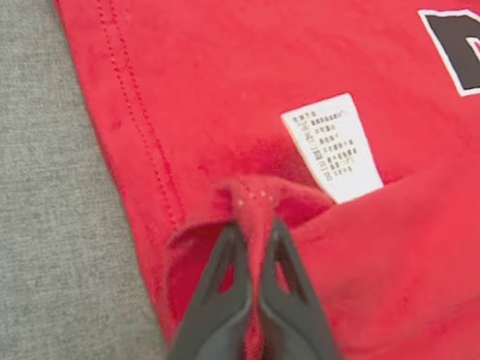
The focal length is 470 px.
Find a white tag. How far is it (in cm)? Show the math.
Location: (323, 124)
Edge pixels: (304, 160), (366, 139)
Apparent size = √((366 - 304)² + (160 - 139)²) = 65 px
Real size ≈ 2.1 cm
Depth = focal length · real size / apparent size = 470 · 2.1 / 65 = 15.2 cm
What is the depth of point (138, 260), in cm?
13.8
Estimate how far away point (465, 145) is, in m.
0.181
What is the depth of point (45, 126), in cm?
14.7
